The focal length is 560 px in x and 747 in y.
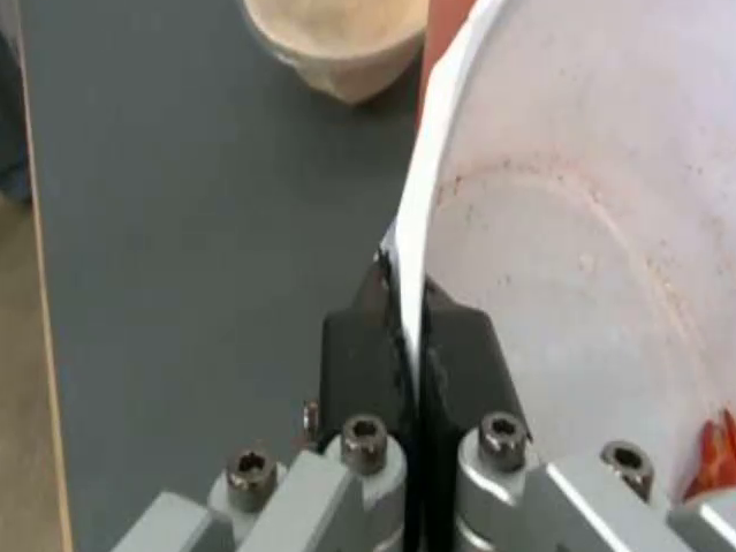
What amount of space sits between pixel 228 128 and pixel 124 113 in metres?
0.080

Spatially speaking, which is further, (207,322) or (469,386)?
(207,322)

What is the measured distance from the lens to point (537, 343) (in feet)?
0.636

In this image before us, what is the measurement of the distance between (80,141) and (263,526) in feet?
1.332

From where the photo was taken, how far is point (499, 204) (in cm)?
19.3

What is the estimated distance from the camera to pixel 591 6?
0.172m

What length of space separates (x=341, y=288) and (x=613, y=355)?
0.208 meters

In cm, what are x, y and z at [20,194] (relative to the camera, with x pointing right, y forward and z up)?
(-77.3, 121.2, 13.6)

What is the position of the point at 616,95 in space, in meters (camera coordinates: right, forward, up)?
(0.083, 0.192, 0.046)

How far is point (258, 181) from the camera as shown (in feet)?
1.356

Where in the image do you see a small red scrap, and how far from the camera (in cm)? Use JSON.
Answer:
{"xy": [720, 454], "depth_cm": 20.4}

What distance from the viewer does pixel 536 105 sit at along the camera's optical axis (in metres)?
0.186

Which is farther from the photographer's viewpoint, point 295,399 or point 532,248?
point 295,399

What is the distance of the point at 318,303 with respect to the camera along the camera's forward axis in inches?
14.67

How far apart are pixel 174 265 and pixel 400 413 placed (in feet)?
1.008

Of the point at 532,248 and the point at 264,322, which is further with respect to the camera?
the point at 264,322

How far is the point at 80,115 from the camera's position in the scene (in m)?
0.421

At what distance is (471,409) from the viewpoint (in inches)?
3.81
